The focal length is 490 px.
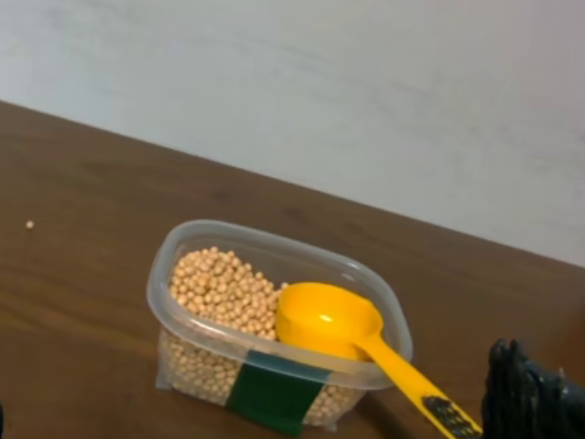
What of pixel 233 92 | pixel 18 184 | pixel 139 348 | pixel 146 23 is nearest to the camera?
pixel 139 348

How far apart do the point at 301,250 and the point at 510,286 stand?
33.7 centimetres

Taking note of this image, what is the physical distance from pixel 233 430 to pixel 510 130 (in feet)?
1.635

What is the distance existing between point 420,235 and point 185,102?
32.6cm

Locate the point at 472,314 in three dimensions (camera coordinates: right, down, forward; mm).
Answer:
(174, 94, 499)

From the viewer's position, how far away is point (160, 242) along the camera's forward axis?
420mm

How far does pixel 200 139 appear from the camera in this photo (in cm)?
59.7

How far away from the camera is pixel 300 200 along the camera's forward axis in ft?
1.946

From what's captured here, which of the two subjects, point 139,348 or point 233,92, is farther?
point 233,92

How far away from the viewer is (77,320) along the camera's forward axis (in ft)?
1.016

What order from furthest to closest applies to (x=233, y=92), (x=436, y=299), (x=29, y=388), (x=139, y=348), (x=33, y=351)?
(x=233, y=92) → (x=436, y=299) → (x=139, y=348) → (x=33, y=351) → (x=29, y=388)

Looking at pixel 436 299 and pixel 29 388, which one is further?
pixel 436 299

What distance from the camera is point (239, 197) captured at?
1.800 ft

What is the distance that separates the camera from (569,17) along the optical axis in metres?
0.563

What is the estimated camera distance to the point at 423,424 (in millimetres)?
342

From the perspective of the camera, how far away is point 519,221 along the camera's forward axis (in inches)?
26.63

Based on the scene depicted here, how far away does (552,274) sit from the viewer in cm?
65.6

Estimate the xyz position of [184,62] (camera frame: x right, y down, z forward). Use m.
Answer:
(-0.125, -0.180, 0.552)

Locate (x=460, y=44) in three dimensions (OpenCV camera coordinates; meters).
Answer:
(0.182, -0.191, 0.566)

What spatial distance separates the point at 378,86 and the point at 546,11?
0.184m

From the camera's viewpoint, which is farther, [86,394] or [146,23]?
[146,23]

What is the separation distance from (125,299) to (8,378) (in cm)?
10.1

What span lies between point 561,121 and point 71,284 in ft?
1.876
